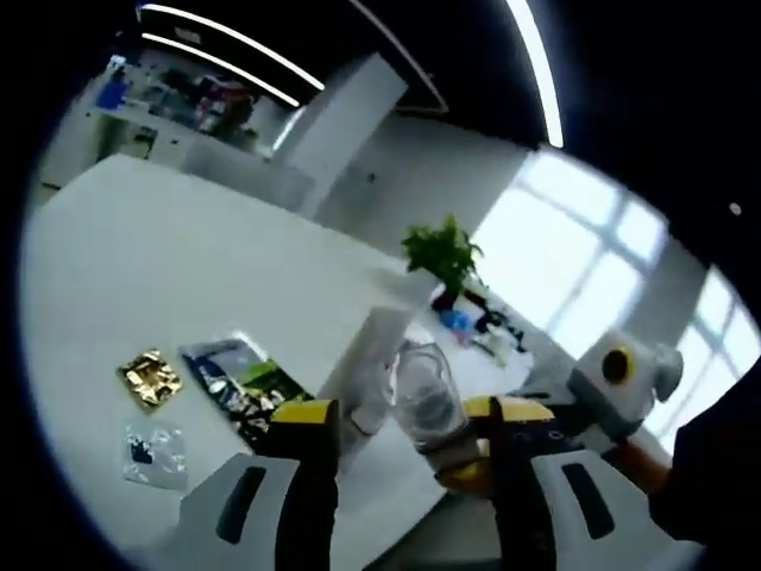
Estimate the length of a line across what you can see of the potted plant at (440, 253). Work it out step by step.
Actual size ≈ 32.0 cm
Edge pixels: (422, 226), (463, 288)
Size in pixels = √((463 − 422)² + (288 − 226)²) = 74 px
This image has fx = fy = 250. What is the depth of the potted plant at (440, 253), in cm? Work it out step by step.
Depth = focal length × actual size / size in pixels = 250 × 32.0 / 74 = 108.1 cm
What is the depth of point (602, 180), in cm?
182.8
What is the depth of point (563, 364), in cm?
191.7
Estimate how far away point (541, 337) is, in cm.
204.4
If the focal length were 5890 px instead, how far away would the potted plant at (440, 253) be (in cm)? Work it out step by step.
Depth = focal length × actual size / size in pixels = 5890 × 32.0 / 74 = 2547.0 cm
